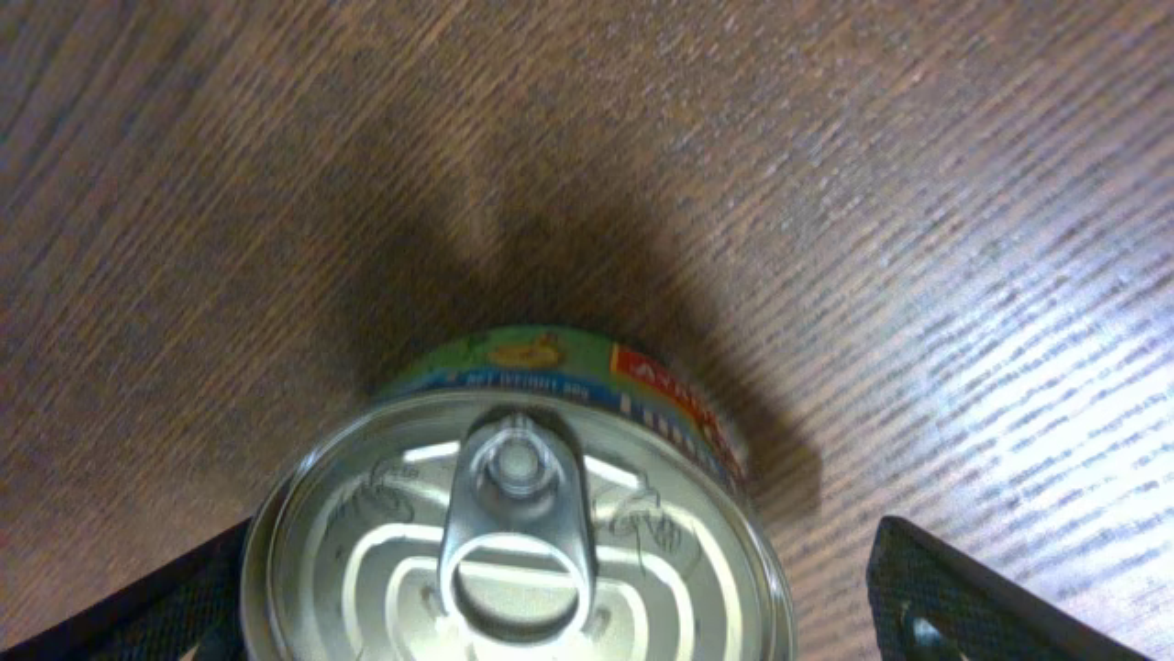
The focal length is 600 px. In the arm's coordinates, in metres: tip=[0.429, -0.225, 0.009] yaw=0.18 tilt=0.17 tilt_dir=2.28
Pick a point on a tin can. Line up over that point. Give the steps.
Tin can: at (510, 524)
Going straight down, the gripper lands at: (580, 547)
Gap right in the picture ≈ -0.007 m
Gap up in the picture ≈ 0.017 m
Picture right, in the arm's axes = (cos(yaw), sin(yaw)) = (cos(0.18), sin(0.18)) = (0.984, 0.179)
Picture up, in the arm's axes = (-sin(yaw), cos(yaw)) = (-0.179, 0.984)
Move = gap right · picture right + gap up · picture up = -0.007 · (0.984, 0.179) + 0.017 · (-0.179, 0.984) = (-0.010, 0.015) m
Goal = tip + move = (0.429, -0.225) + (-0.010, 0.015) = (0.419, -0.210) m
Length of the move = √((-0.010)² + 0.015²) = 0.018 m
Already lined up (within 0.02 m)? 0.018 < 0.02, so yes
